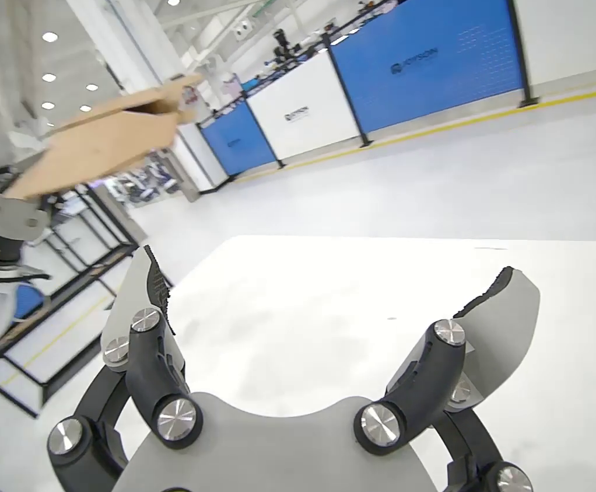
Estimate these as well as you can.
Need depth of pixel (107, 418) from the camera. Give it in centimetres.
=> Looks like 7.8 centimetres.
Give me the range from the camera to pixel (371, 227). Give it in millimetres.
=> Approximately 1680 millimetres.
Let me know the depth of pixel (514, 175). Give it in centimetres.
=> Its depth is about 139.9 centimetres.
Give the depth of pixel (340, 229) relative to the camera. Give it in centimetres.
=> Roughly 183.9 centimetres from the viewpoint.
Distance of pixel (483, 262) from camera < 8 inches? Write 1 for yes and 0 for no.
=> 0
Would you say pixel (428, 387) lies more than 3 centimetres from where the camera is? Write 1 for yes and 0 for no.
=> 1
